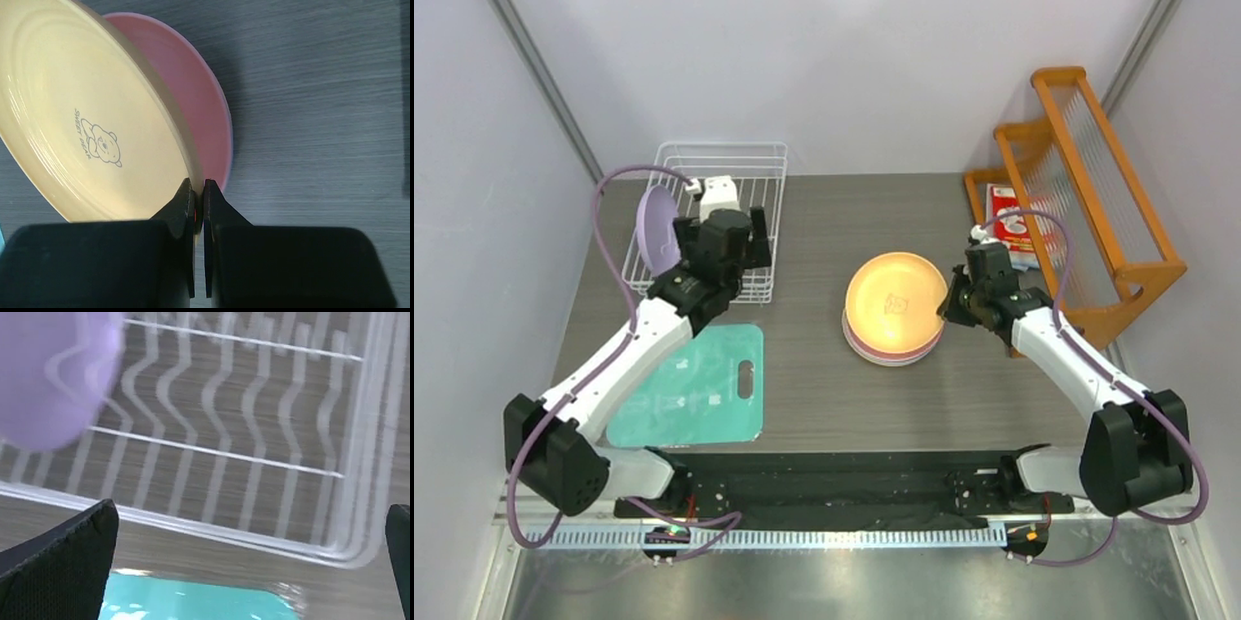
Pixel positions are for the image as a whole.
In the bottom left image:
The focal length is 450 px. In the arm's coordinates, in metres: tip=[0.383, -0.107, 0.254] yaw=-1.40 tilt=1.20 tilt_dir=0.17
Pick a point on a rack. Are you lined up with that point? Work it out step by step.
Rack: at (379, 412)
Where the gripper would land, going straight down: (264, 571)
Gap right in the image ≈ 0.106 m
Gap up in the image ≈ 0.140 m
Image right, in the arm's axes = (cos(yaw), sin(yaw)) = (cos(-1.40), sin(-1.40)) = (0.170, -0.985)
Image up, in the arm's axes = (-sin(yaw), cos(yaw)) = (0.985, 0.170)
Move = gap right × image right + gap up × image up = 0.106 × (0.170, -0.985) + 0.140 × (0.985, 0.170) = (0.156, -0.081) m
New position = tip + move = (0.383, -0.107) + (0.156, -0.081) = (0.539, -0.188) m
Distance to move = √(0.156² + (-0.081)²) = 0.176 m
Lined up (within 0.02 m)? 0.176 ≥ 0.02, so no
